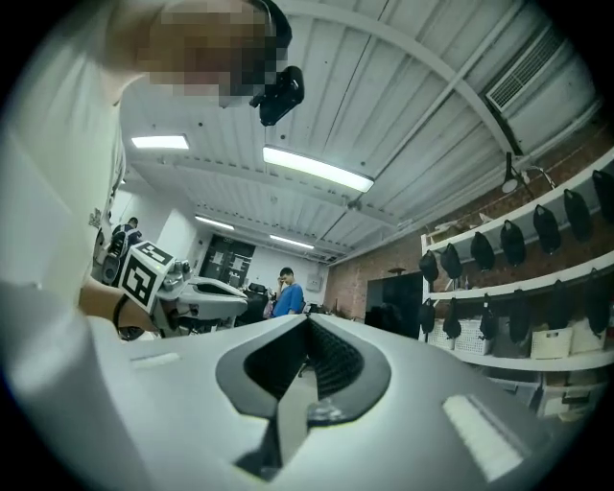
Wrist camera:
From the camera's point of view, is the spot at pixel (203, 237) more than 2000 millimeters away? yes
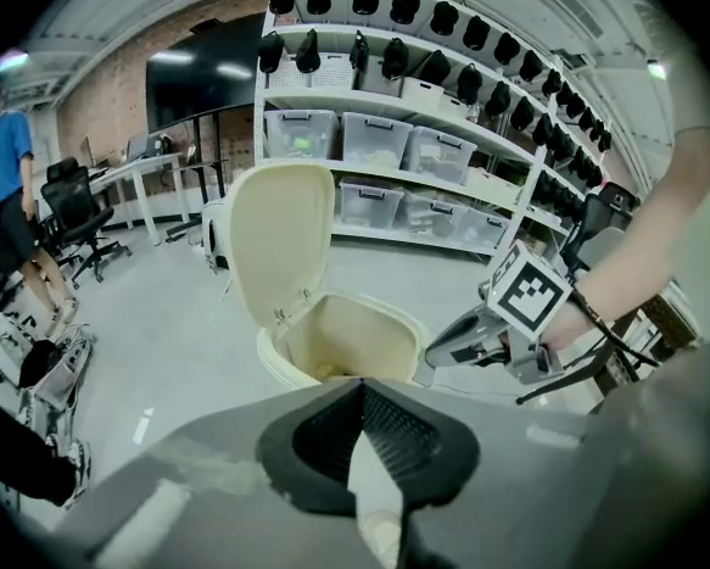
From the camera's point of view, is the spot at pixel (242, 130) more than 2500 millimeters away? no
